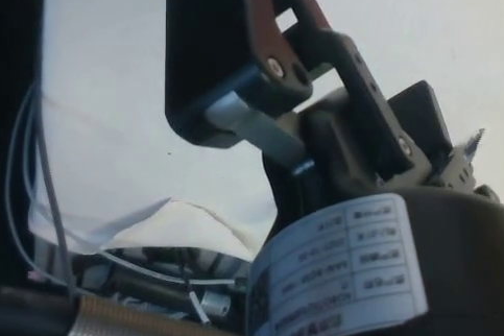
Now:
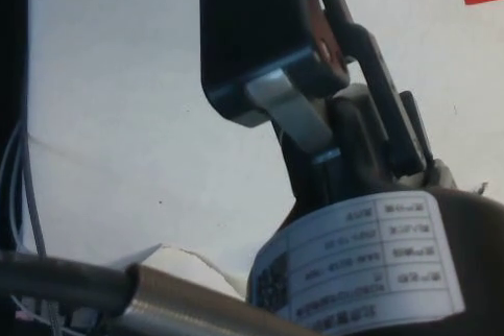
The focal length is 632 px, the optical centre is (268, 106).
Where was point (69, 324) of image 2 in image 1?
[80, 285]
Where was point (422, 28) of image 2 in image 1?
out of view
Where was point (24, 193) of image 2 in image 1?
[38, 146]
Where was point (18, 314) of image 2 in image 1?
[30, 275]
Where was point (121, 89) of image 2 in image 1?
[131, 34]
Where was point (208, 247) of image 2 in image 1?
[215, 201]
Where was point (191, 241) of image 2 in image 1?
[199, 195]
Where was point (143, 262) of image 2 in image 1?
[153, 216]
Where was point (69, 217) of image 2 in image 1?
[81, 170]
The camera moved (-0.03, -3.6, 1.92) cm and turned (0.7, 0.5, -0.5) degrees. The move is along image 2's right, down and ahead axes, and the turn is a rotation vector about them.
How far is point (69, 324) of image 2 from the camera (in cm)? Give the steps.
Match in image 1: (80, 285)
Lens distortion: small
Corrected for the turn = (80, 285) rotated by (-0.7, -0.5, 0.5) degrees = (72, 292)
Shift in y = 292 - 324 = -32 px
Pixels from centre = 292 - 106 = 186 px
Depth = (focal length × move down - pixels from centre × move ahead) / shift = (632 × (-3.6) - 186 × 1.92) / (-32) = (-2275.2 - 357.12) / (-32) = -2632.32 / (-32) = 82.3 cm
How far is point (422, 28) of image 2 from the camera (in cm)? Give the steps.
Match in image 1: out of view, so can't triangulate
Estimated depth ≈ 39.9 cm
